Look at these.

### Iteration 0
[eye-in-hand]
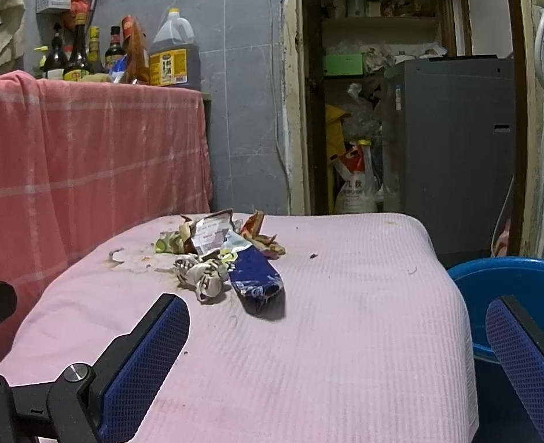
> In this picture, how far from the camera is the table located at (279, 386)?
20.7 cm

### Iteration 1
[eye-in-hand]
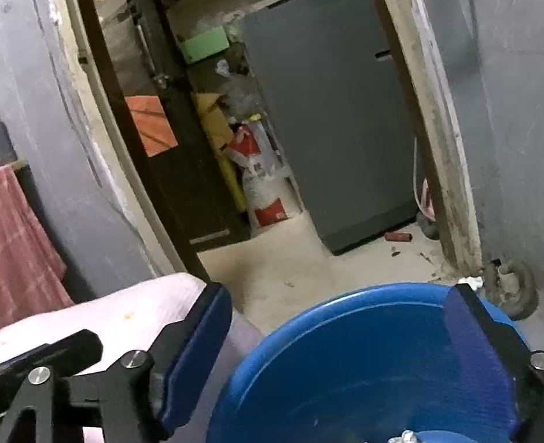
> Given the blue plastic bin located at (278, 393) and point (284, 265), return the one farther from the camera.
point (284, 265)
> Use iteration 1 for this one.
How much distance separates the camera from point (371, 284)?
101.1 cm
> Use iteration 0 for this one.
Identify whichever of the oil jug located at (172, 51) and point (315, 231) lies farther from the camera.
the oil jug located at (172, 51)
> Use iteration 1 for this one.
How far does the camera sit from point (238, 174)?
168.7 cm
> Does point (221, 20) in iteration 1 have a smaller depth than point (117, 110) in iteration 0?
no
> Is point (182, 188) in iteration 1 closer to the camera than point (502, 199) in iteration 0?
no
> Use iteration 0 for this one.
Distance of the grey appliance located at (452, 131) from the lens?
113.9 cm
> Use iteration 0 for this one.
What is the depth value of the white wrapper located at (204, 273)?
30.3 cm
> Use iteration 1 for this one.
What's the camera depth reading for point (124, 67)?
140.1 cm
